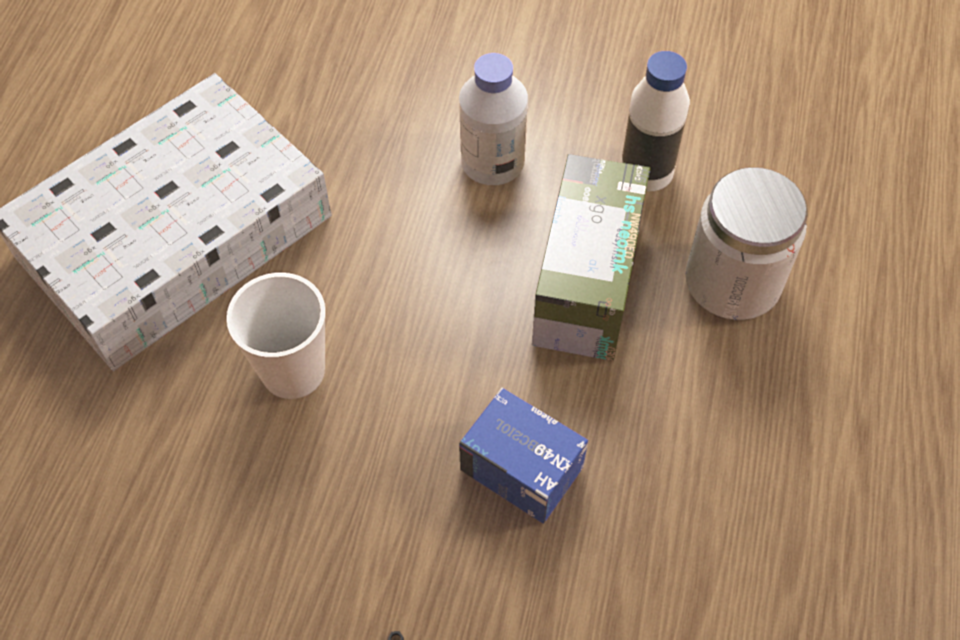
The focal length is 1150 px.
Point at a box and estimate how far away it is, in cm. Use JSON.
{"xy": [522, 454], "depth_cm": 79.9}
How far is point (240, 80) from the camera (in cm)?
104.0
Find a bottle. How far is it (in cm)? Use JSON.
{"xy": [657, 118], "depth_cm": 89.7}
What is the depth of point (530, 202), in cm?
96.9
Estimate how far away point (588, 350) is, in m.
0.885
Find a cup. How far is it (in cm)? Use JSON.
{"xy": [281, 327], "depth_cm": 87.7}
